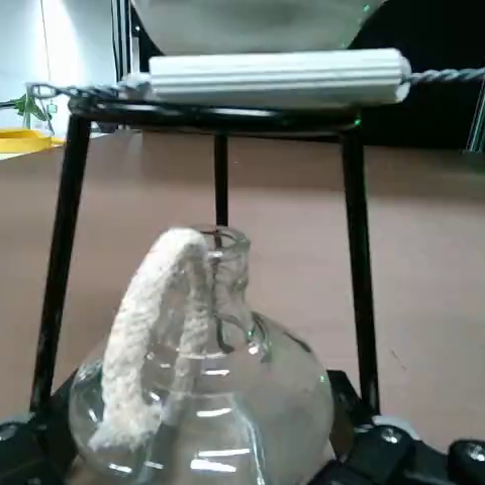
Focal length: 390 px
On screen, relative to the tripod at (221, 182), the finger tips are lower.
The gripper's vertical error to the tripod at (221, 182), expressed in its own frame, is 3.1 inches up.
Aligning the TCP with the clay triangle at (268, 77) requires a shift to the right.
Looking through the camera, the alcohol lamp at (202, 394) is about 4.8 inches away.
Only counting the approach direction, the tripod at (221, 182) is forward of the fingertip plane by 2.2 inches.
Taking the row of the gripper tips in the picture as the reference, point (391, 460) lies below it.
